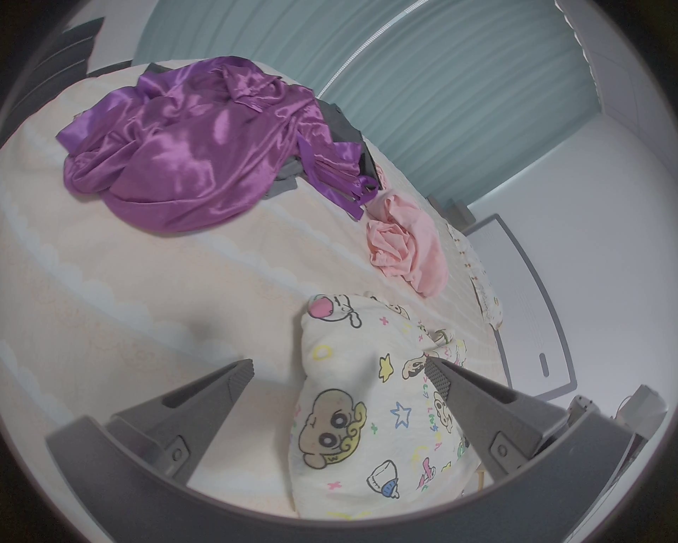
Given the surface at <237, 247> and the surface at <423, 298>, return the one closer to the camera. -> The surface at <237, 247>.
Given the surface at <258, 399> and the surface at <285, 319>, return the one closer to the camera. -> The surface at <258, 399>.
Given the surface at <293, 227> and the surface at <396, 361>, return the one closer to the camera. -> The surface at <396, 361>.
What depth would a depth sensor at the camera report for the surface at <335, 304> (centimeters)? -> Approximately 14.2 cm.
How far apart are the surface at <293, 227> and the surface at <237, 247> in real space, point to point (centimeters)? -> Approximately 7.1 cm.
